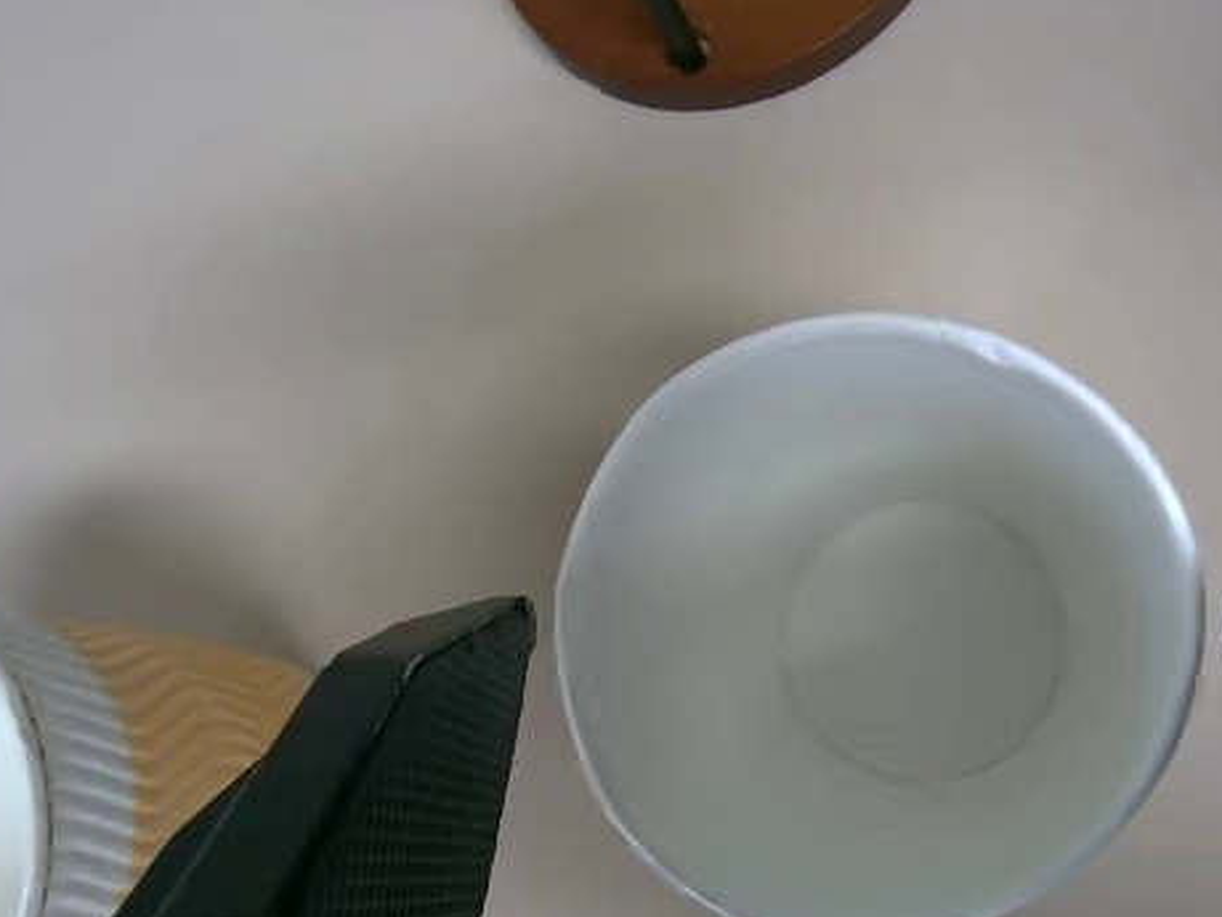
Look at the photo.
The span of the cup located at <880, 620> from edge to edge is 7.5 cm.
